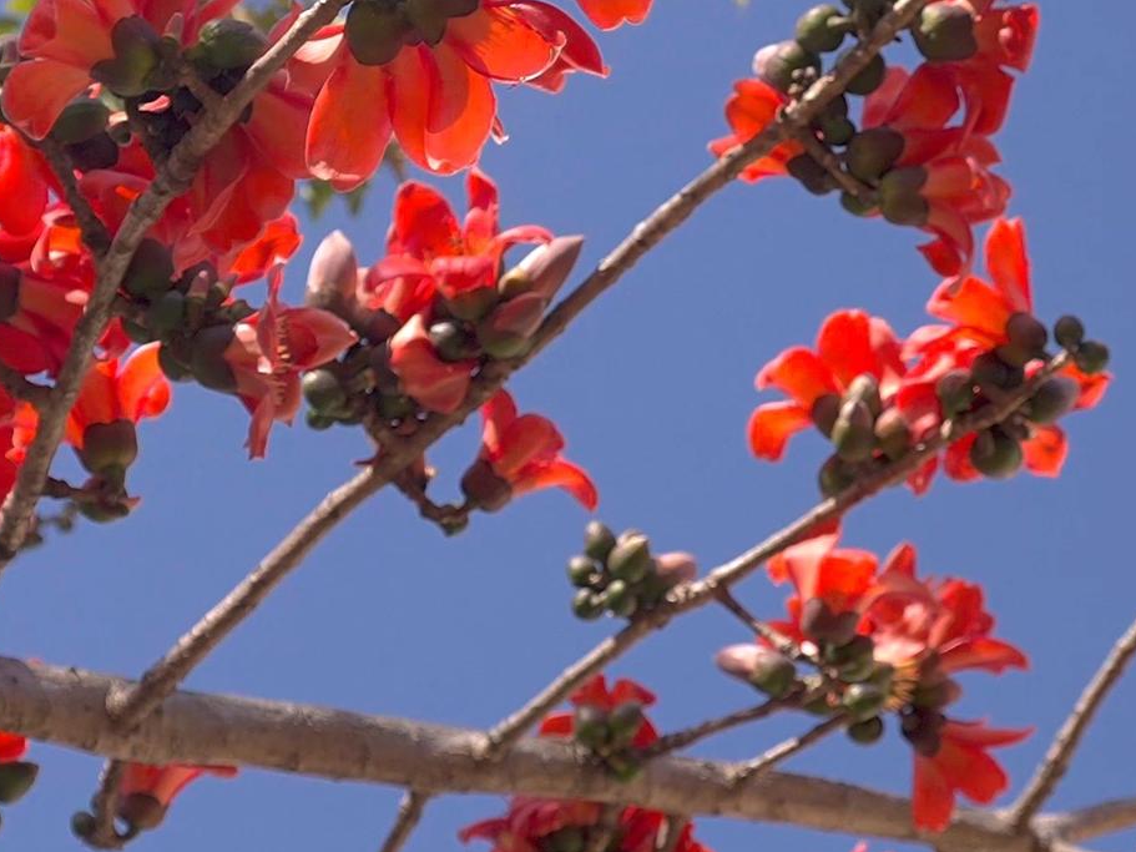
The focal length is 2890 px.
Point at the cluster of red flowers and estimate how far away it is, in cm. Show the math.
Location: (934, 381)
Edge pixels: (750, 423), (1101, 344)
Apparent size = √((1101 - 750)² + (423 - 344)²) = 360 px
Real size ≈ 17.4 cm
Distance from the camera = focal length · real size / apparent size = 2890 · 17.4 / 360 = 139.7 cm
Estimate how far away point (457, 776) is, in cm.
139.2
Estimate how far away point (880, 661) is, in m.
1.43
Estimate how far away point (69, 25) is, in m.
1.05
